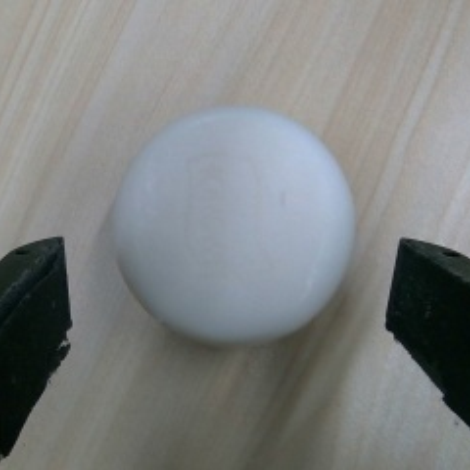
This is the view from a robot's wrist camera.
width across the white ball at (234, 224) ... 6.1 cm
